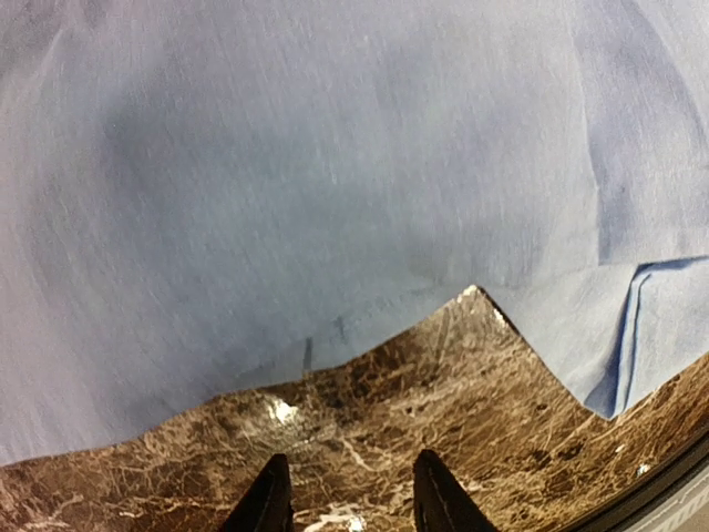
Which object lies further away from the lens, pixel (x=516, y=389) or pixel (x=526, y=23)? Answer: pixel (x=516, y=389)
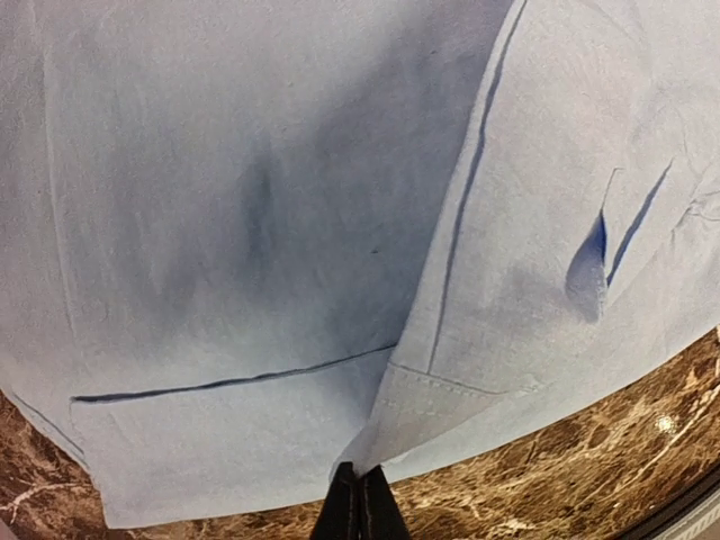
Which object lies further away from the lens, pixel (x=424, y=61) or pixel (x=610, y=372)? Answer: pixel (x=610, y=372)
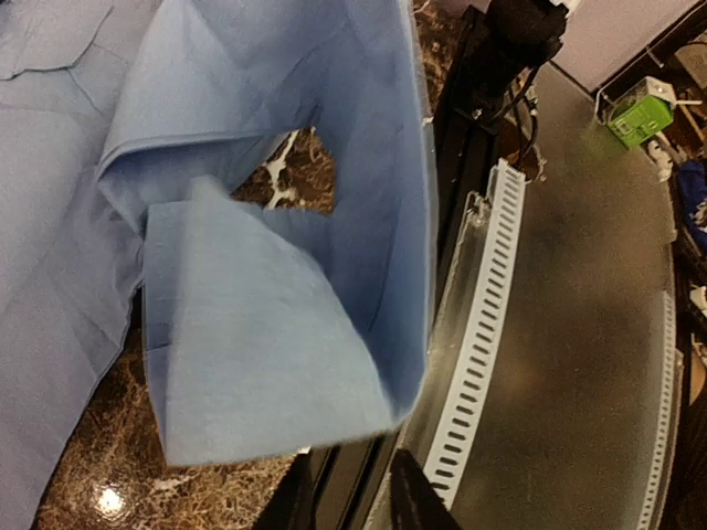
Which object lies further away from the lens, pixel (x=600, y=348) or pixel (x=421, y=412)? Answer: pixel (x=600, y=348)
